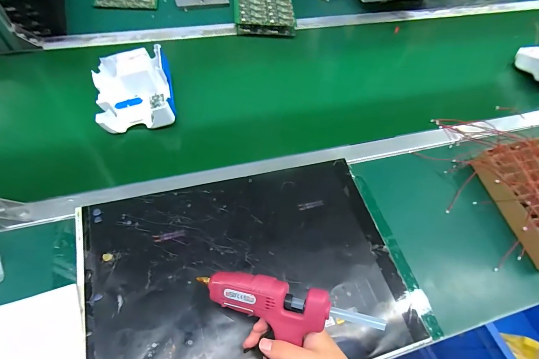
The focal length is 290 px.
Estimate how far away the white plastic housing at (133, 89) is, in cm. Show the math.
Opposite edges: (140, 47), (151, 129)
True span ≈ 16.4 cm
Span in the image = √((151 − 140)² + (129 − 47)²) = 83 px
Depth = focal length × true span / span in the image = 290 × 16.4 / 83 = 57.3 cm
